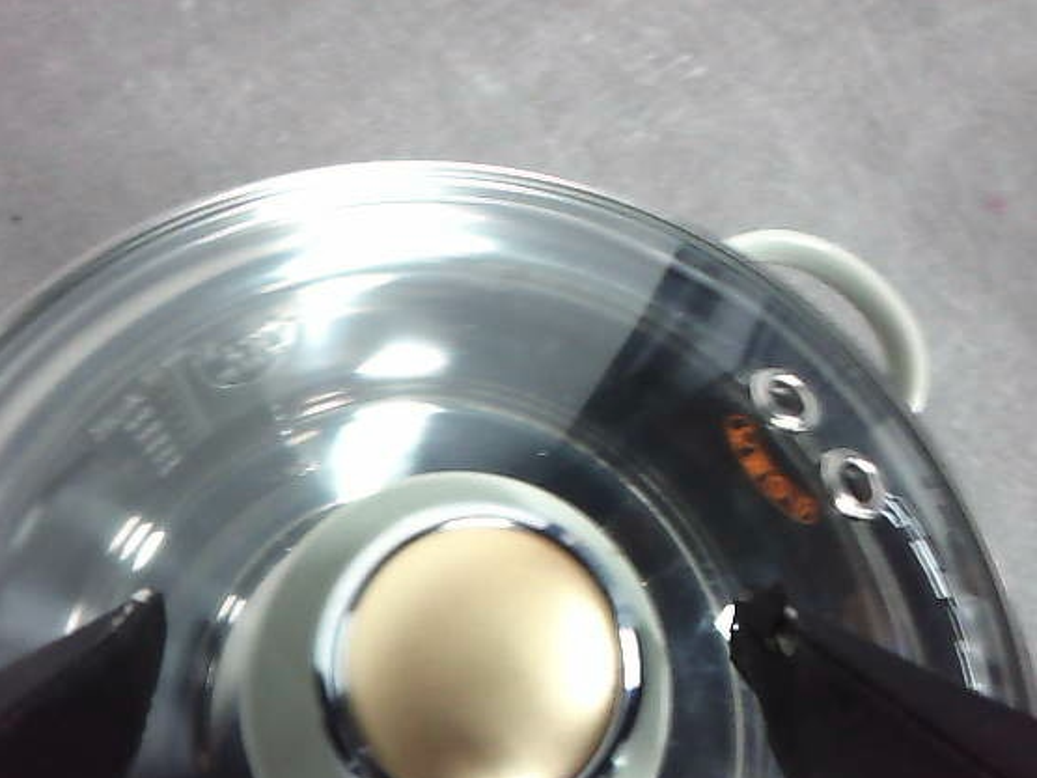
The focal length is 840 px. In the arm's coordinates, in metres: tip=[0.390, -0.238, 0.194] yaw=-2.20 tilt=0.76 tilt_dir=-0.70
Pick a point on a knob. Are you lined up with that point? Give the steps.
Knob: at (482, 674)
Where the gripper would land, going straight down: (453, 616)
Error right in the picture ≈ 0.003 m
Error up in the picture ≈ -0.010 m
Picture right, in the arm's axes = (cos(yaw), sin(yaw)) = (cos(-2.20), sin(-2.20)) = (-0.589, -0.808)
Picture up, in the arm's axes = (-sin(yaw), cos(yaw)) = (0.808, -0.589)
Move = error right × picture right + error up × picture up = 0.003 × (-0.589, -0.808) + (-0.010) × (0.808, -0.589) = (-0.010, 0.003) m
Target = tip + move = (0.390, -0.238) + (-0.010, 0.003) = (0.380, -0.235) m
Distance to move = √((-0.010)² + 0.003²) = 0.010 m
Lined up (within 0.02 m)? 0.010 < 0.02, so yes
